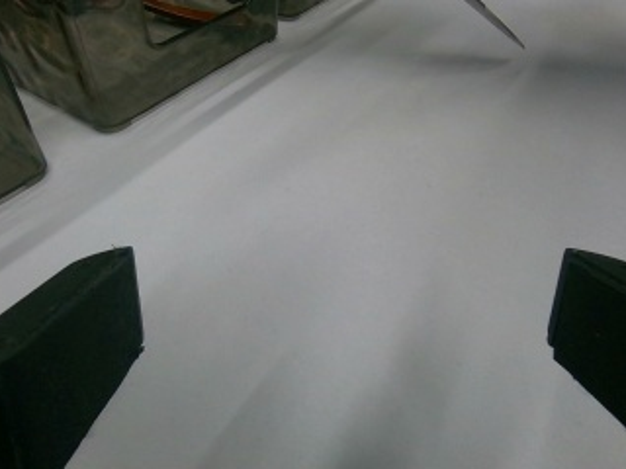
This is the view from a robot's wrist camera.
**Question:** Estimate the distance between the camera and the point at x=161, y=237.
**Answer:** 17.2 cm.

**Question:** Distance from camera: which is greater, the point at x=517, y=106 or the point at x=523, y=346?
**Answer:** The point at x=517, y=106 is the more distant one.

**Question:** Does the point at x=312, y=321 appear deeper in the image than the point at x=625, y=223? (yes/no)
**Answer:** No

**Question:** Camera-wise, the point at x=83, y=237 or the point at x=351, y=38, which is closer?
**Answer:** That's the point at x=83, y=237.

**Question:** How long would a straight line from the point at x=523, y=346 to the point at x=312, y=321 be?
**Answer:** Looks like 7.7 cm.

